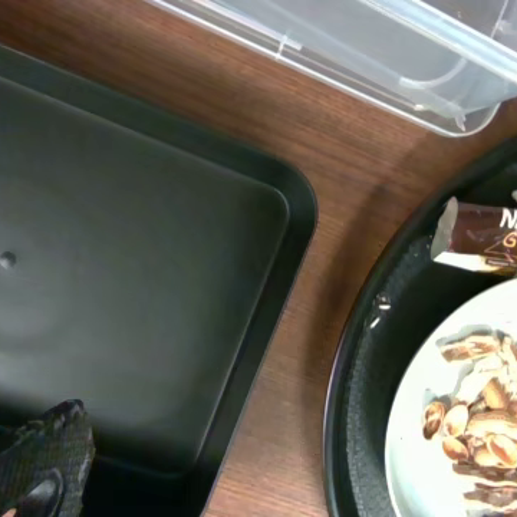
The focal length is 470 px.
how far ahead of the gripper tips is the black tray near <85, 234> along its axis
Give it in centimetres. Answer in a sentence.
I'd say 14.7 cm.
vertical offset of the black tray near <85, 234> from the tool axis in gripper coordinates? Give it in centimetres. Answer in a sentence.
The gripper should go 2.1 cm down.
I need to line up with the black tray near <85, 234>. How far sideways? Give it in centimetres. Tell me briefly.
About 12.0 cm left.
